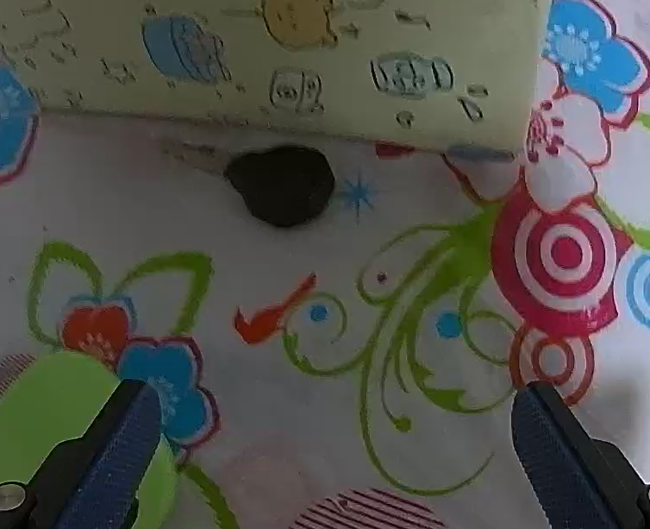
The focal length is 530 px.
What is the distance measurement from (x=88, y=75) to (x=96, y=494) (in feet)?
0.495

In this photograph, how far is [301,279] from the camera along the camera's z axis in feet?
0.569

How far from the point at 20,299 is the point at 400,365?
144 mm

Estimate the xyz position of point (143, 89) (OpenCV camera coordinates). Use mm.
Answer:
(-66, -62, 176)

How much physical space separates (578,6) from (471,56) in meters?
0.129

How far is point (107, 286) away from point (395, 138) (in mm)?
114

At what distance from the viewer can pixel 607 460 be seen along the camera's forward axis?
0.266 feet

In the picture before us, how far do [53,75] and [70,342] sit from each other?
101 mm

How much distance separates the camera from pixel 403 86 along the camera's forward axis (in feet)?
0.484

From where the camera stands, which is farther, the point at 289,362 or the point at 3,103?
the point at 3,103

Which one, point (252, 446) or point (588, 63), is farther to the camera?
point (588, 63)

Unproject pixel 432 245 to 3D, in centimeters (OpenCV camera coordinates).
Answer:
(3.5, -0.6, 17.3)

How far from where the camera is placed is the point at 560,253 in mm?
168

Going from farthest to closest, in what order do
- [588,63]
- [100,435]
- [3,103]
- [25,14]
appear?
[3,103] > [588,63] > [25,14] > [100,435]

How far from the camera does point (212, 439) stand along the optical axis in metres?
0.158

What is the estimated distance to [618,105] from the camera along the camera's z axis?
185 mm

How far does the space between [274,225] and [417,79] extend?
7.0 centimetres

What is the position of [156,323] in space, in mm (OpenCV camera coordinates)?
(-57, 20, 173)

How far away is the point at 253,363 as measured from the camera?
166mm

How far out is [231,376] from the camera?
0.540 ft

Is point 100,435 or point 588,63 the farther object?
point 588,63

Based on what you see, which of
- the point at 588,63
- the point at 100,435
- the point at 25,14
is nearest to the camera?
the point at 100,435

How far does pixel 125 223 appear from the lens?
188mm
